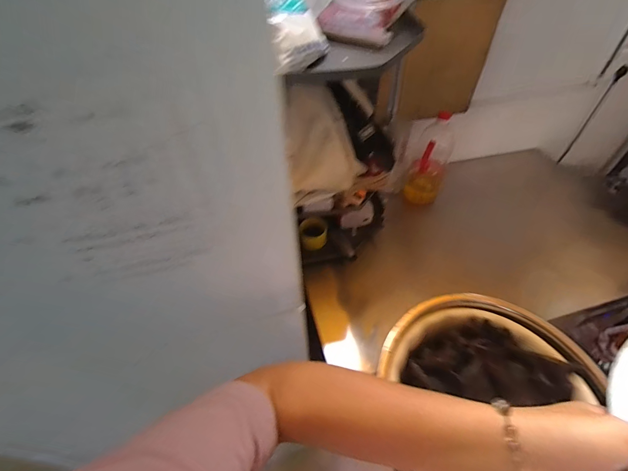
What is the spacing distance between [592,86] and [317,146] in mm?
1051

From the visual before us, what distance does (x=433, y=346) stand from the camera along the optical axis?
0.51 meters

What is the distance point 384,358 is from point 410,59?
2.343 ft

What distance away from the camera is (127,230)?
0.807 feet

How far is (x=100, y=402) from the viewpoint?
0.32m

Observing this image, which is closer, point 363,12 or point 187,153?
point 187,153

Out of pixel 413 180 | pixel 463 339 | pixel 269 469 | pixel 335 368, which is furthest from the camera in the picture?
pixel 269 469

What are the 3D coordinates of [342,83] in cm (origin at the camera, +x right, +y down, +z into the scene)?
(6.4, -33.6, 68.7)

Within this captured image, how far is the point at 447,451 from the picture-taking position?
8.50 inches

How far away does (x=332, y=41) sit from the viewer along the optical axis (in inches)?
20.17

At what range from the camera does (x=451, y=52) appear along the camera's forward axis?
782mm

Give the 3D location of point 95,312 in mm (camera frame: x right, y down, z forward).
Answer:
(-196, 69, 278)

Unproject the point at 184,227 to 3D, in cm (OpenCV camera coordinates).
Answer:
(-10.9, -0.6, 26.1)

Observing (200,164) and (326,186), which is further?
(326,186)

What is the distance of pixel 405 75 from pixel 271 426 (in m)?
0.84

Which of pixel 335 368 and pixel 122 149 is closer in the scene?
pixel 122 149

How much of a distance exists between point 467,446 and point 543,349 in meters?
0.36

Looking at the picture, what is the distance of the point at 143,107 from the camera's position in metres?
0.19

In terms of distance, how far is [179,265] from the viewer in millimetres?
289

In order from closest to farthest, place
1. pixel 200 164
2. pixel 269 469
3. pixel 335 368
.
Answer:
pixel 200 164 < pixel 335 368 < pixel 269 469

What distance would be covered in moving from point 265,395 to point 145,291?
0.15 m

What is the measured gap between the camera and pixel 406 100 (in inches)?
33.98

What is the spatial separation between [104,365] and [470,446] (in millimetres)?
329
